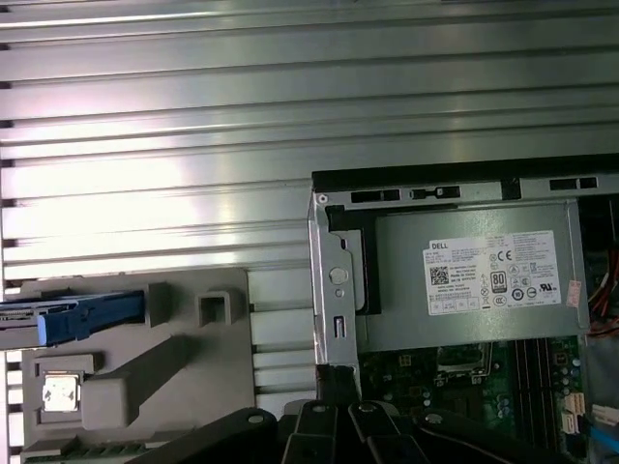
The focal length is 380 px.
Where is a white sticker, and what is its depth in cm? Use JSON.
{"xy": [499, 271], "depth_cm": 21.8}
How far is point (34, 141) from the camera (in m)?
0.376
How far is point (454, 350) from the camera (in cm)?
35.1
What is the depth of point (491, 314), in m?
0.217
